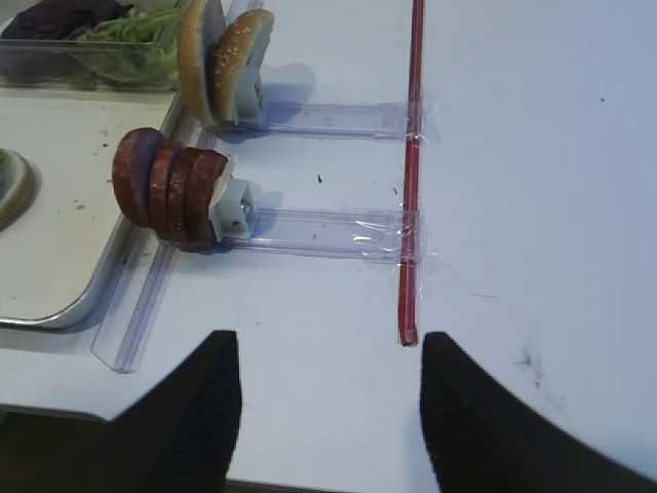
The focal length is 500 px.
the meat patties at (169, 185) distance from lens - 12.0 inches
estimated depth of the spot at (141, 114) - 17.0 inches
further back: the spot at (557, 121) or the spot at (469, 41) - the spot at (469, 41)
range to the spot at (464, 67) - 17.8 inches
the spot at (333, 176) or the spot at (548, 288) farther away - the spot at (333, 176)
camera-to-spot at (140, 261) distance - 13.6 inches
